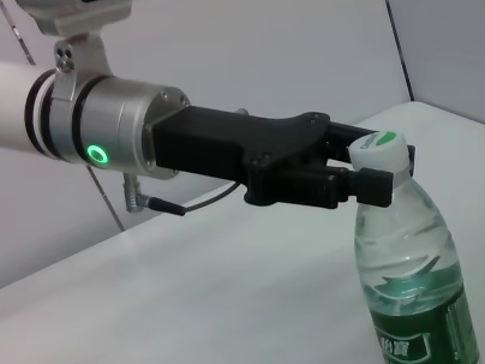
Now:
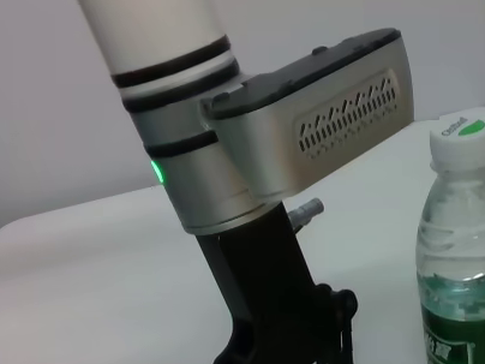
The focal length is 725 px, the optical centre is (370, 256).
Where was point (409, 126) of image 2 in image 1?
hidden
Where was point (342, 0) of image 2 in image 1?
[246, 25]
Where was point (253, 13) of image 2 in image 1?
[161, 53]
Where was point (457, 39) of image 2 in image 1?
[364, 42]
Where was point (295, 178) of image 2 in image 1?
moved
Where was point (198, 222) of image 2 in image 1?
moved
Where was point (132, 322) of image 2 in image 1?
out of view
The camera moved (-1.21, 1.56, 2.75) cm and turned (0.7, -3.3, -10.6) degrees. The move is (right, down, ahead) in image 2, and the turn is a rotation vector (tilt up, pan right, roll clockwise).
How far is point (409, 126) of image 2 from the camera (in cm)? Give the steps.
Same point in image 1: hidden, so can't triangulate
Depth by eye ≈ 88.9 cm
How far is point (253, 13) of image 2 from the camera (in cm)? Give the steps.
Same point in image 1: (161, 53)
Lens distortion: small
With the camera's turn undone = (161, 53) rotated by (-0.7, 3.3, 10.6) degrees = (245, 35)
Disparity in y = 35 - 13 = 22 px
Pixels from centre = 35 - 256 = -221 px
Depth = (focal length * move down - pixels from centre * move ahead) / disparity = (725 * 1.56 - (-221) * 2.75) / 22 = (1131 - (-607.75)) / 22 = 1738.75 / 22 = 79.0 cm
